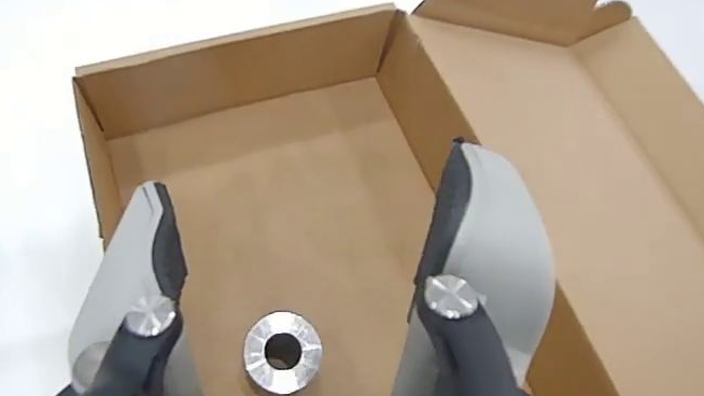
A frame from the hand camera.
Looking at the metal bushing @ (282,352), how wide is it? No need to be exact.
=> 4cm
